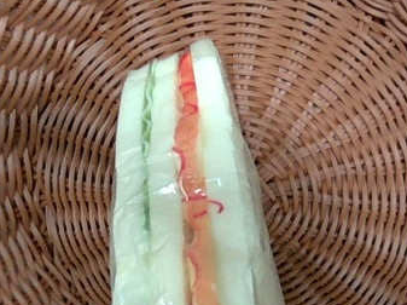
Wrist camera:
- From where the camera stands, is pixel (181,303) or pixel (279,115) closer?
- Pixel (181,303).
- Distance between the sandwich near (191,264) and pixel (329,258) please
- ~0.114 meters.
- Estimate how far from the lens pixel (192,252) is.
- ~0.155 meters.
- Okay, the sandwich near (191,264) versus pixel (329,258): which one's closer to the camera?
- The sandwich near (191,264).
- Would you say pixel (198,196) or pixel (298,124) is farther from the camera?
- Pixel (298,124).
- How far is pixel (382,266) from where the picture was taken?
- ~0.236 meters.
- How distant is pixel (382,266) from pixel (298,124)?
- ~0.086 meters.
